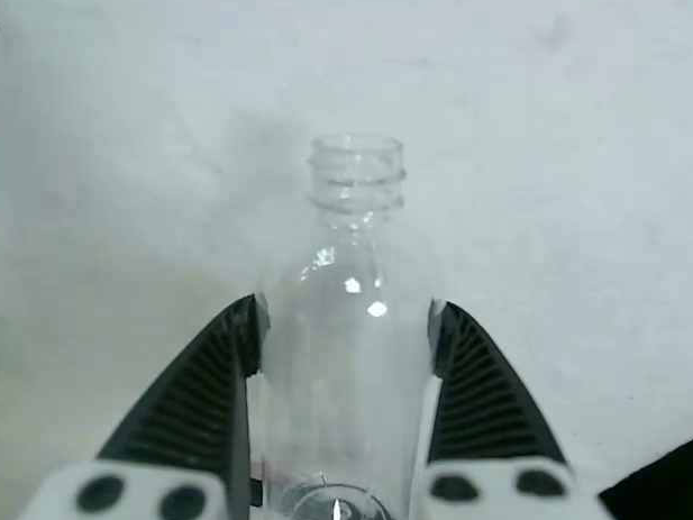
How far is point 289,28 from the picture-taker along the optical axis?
5.33 inches

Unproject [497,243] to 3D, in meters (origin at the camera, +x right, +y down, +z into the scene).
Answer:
(0.046, -0.005, 0.155)

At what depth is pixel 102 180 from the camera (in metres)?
0.150

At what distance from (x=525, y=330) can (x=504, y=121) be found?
2.65 inches

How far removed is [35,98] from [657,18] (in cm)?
17.1

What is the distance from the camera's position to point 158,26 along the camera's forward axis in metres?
0.136

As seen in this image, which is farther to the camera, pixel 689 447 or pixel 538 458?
pixel 689 447

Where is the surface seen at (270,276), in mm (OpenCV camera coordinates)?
(-23, 5, 156)

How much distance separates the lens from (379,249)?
0.496ft

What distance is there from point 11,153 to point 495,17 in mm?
140

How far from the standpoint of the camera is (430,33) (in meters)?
0.136

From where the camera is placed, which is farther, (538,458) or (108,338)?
(108,338)

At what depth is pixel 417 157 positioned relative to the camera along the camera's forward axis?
0.146 m

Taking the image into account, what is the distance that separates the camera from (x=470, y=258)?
0.156 meters

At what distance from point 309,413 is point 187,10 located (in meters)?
0.123

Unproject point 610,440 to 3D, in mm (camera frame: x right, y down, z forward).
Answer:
(95, 65, 180)

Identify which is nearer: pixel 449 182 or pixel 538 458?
pixel 538 458

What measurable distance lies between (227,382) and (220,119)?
0.077 meters

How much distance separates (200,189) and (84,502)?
0.096 meters

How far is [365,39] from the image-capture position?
136mm

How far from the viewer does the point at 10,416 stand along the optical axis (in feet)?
0.573
